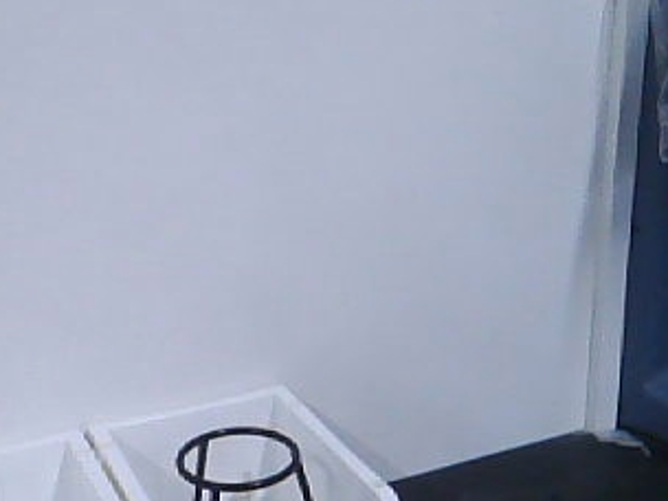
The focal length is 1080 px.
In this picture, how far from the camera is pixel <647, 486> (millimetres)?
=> 908
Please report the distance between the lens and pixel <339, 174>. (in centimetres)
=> 82.2
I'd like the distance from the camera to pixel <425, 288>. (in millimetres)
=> 886
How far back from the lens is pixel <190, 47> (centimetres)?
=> 74.4
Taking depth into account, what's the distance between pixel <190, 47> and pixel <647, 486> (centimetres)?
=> 52.1
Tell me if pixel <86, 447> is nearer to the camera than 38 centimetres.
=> No.
